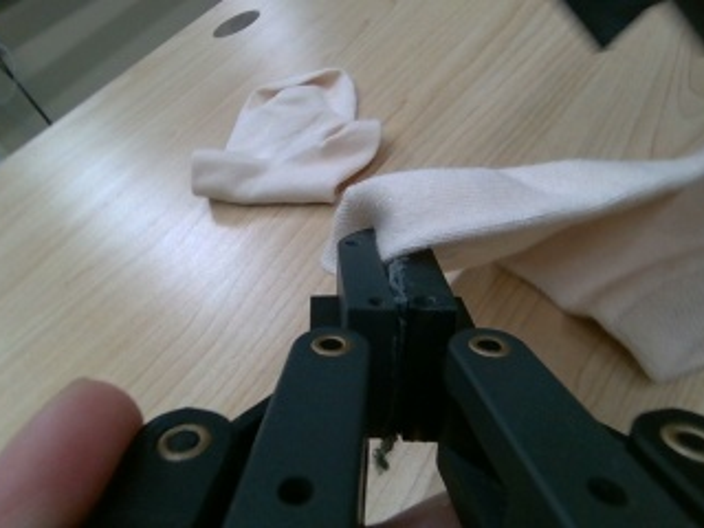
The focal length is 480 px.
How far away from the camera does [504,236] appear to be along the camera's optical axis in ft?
0.377

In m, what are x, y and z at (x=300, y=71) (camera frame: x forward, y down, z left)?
(0.333, -0.135, 0.036)

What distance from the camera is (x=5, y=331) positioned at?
9.47 inches

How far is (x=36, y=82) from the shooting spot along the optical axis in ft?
4.072

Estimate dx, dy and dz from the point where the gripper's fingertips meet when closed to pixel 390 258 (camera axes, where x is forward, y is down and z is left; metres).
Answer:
(-0.013, -0.009, -0.003)

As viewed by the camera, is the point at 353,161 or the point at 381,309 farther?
the point at 353,161

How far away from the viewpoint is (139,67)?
46.2 cm

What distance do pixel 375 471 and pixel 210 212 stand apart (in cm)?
16.8

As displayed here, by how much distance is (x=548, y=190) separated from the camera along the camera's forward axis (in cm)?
12.6

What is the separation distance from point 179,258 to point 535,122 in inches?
7.11

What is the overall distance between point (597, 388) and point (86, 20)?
1587 millimetres

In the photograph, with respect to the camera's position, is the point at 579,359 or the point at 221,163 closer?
the point at 579,359

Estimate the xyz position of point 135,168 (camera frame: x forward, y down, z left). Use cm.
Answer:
(31.7, -6.5, 14.7)

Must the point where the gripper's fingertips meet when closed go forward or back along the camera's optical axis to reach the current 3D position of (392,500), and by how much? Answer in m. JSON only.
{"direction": "forward", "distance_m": 0.018}

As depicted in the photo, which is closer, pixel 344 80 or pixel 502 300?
pixel 502 300

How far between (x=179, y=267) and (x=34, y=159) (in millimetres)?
260

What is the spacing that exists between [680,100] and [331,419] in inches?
8.46

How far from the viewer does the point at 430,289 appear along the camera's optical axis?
0.087 meters

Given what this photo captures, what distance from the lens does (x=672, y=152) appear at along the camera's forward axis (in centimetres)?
18.2

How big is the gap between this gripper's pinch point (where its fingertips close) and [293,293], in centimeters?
8.7

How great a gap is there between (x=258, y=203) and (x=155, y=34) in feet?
4.865

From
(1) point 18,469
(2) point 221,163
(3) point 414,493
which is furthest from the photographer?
(2) point 221,163

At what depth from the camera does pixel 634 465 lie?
5.0 cm

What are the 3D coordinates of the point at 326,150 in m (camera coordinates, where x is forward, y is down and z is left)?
(0.232, -0.055, 0.012)

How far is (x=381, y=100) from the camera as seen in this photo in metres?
0.273

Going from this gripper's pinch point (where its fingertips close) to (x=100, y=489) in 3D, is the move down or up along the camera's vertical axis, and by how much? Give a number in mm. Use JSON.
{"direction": "down", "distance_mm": 17}

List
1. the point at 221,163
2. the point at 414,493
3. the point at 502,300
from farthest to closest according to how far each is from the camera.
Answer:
the point at 221,163, the point at 502,300, the point at 414,493
